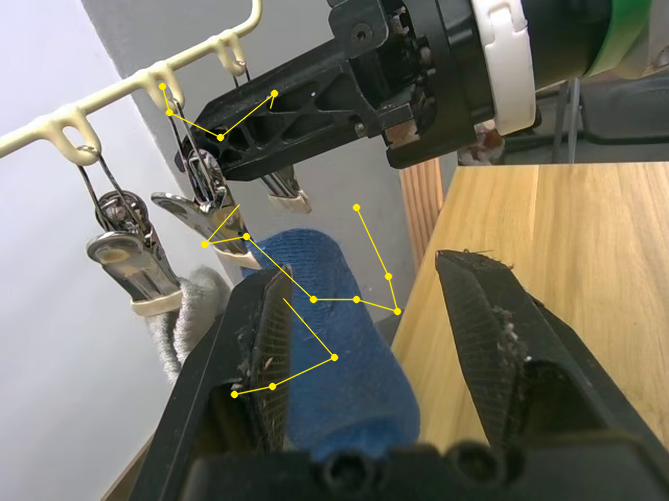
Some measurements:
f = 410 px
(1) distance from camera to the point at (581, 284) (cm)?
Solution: 34.0 centimeters
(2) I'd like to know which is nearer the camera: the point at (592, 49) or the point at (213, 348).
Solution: the point at (213, 348)
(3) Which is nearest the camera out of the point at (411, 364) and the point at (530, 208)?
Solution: the point at (411, 364)
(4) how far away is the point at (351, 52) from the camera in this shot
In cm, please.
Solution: 11.7 centimeters
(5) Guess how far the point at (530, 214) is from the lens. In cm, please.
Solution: 42.7 centimeters
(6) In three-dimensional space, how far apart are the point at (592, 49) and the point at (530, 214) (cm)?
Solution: 33.1 centimeters
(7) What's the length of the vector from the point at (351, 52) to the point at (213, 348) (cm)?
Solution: 9.0 centimeters
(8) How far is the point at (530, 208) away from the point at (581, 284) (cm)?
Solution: 11.9 centimeters
